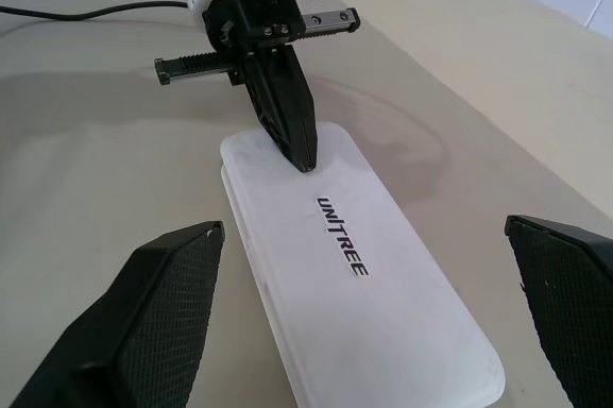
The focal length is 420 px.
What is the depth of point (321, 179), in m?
0.253
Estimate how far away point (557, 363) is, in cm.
8.0
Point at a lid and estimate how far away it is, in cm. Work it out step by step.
Position in the image: (320, 266)
Endpoints: (267, 312), (430, 256)
Size in pixels = sqrt((430 - 267)^2 + (312 - 256)^2) = 172 px
Physical size ≈ 8.9 cm
Distance from the camera = focal length * physical size / size in pixels = 420 * 8.9 / 172 = 21.7 cm
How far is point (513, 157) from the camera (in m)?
0.343
